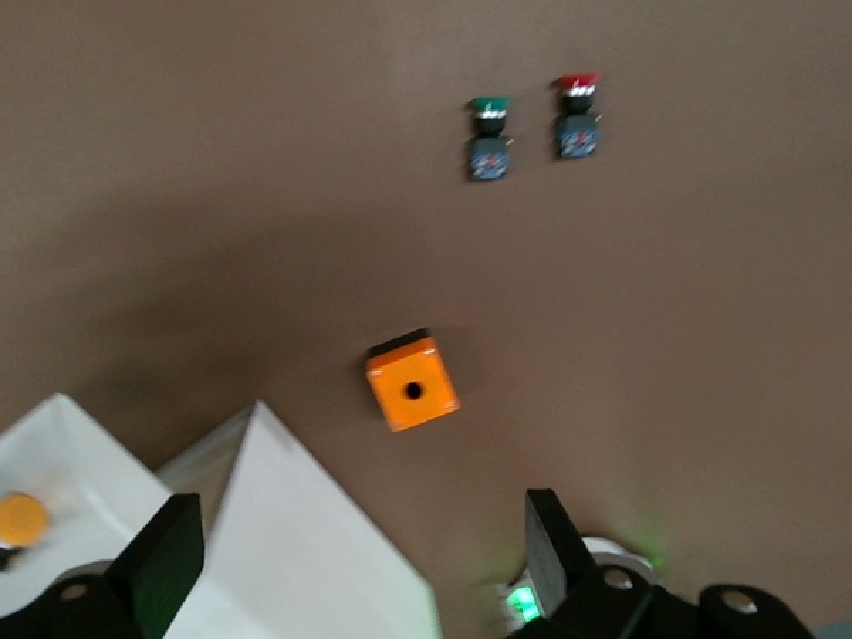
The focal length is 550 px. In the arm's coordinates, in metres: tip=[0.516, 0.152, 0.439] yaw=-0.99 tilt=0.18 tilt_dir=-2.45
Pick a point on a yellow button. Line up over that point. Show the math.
Yellow button: pixel (17, 519)
Spot straight below the gripper: (377, 236)
Error right in the picture ≈ -0.265 m
Error up in the picture ≈ -0.161 m
Picture right, in the arm's axes = (cos(yaw), sin(yaw)) = (cos(-0.99), sin(-0.99)) = (0.549, -0.836)
Picture up, in the arm's axes = (-sin(yaw), cos(yaw)) = (0.836, 0.549)
Move = error right × picture right + error up × picture up = -0.265 × (0.549, -0.836) + (-0.161) × (0.836, 0.549) = (-0.280, 0.133) m
Goal = tip + move = (0.516, 0.152) + (-0.280, 0.133) = (0.236, 0.285) m
Distance to move = √((-0.280)² + 0.133²) = 0.310 m
Lined up before the move (within 0.02 m)? 0.310 ≥ 0.02, so no
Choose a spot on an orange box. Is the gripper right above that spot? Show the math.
Orange box: pixel (405, 369)
Spot straight below the gripper: (377, 236)
Error right in the picture ≈ 0.027 m
Error up in the picture ≈ -0.129 m
Picture right, in the arm's axes = (cos(yaw), sin(yaw)) = (cos(-0.99), sin(-0.99)) = (0.549, -0.836)
Picture up, in the arm's axes = (-sin(yaw), cos(yaw)) = (0.836, 0.549)
Move = error right × picture right + error up × picture up = 0.027 × (0.549, -0.836) + (-0.129) × (0.836, 0.549) = (-0.093, -0.093) m
Goal = tip + move = (0.516, 0.152) + (-0.093, -0.093) = (0.423, 0.059) m
Distance to move = √((-0.093)² + (-0.093)²) = 0.132 m
Lined up (within 0.02 m)? 0.132 ≥ 0.02, so no
